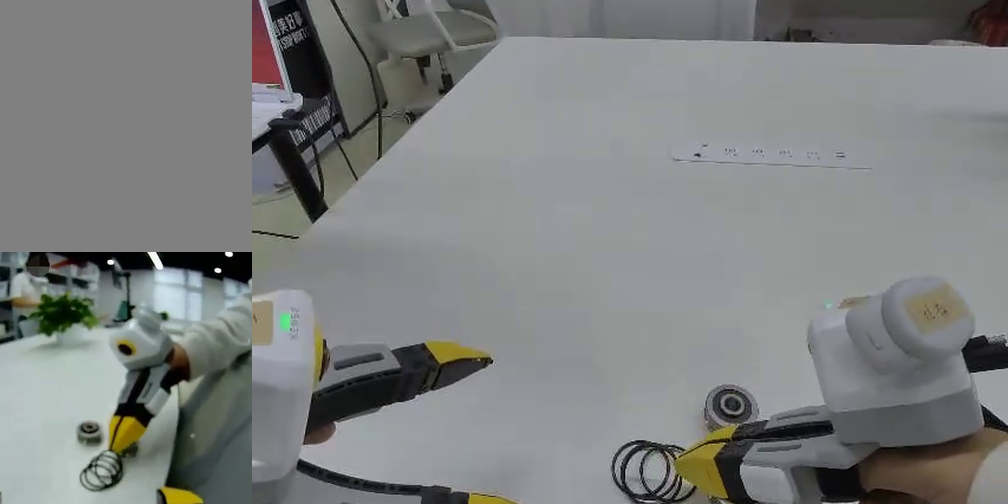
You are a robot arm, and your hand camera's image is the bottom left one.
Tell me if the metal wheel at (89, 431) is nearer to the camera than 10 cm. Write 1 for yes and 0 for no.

0

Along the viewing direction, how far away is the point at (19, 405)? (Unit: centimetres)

35.3 cm

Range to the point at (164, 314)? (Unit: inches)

151.5 in

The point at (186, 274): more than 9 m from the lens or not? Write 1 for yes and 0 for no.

0

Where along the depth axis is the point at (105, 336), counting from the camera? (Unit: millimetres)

1348 mm

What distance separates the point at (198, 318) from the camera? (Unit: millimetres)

4448 mm

